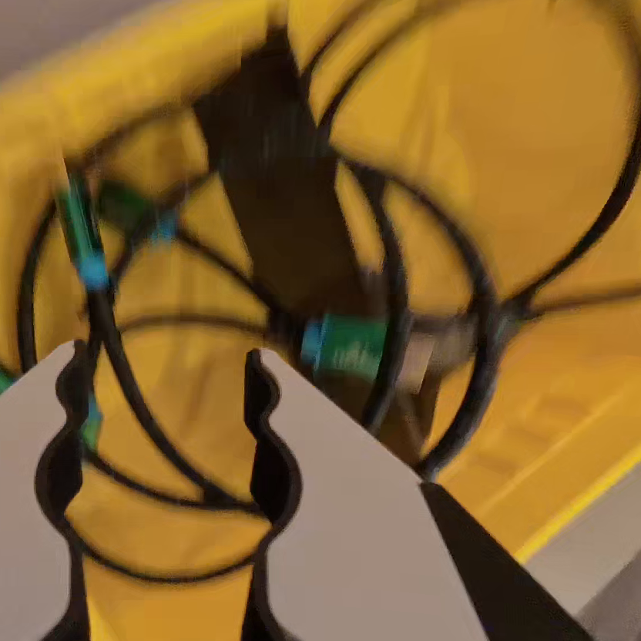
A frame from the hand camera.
From the look of it, pixel (x=417, y=579) is 78 mm from the camera.
The camera sees the yellow bin @ (x=548, y=169) at a depth of 325 mm.
Looking through the camera, pixel (x=374, y=454) is about 102 mm away.
The actual distance between pixel (x=175, y=290) and the yellow bin @ (x=548, y=169) is close to 177 mm.
Measured from the camera, pixel (x=327, y=385) is 232 mm away.
Relative to the camera, pixel (x=175, y=290) sits at a depth of 264 mm.
The direct distance between pixel (x=300, y=341) and pixel (x=327, y=385) works out to 19 mm.
